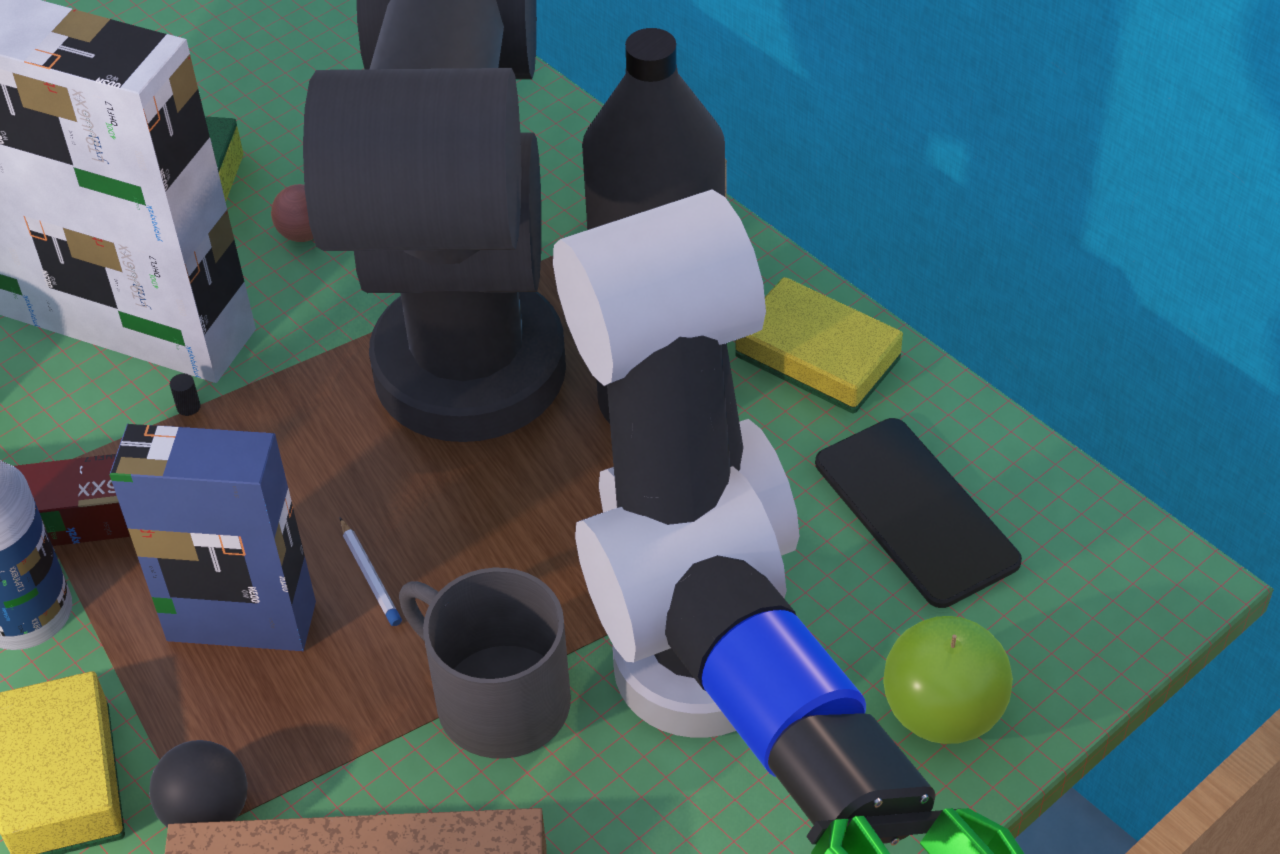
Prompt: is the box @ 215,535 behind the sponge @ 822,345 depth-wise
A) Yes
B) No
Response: B

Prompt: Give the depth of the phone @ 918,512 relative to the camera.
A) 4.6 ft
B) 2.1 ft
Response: A

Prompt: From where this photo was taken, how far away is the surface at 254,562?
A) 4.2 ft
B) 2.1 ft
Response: A

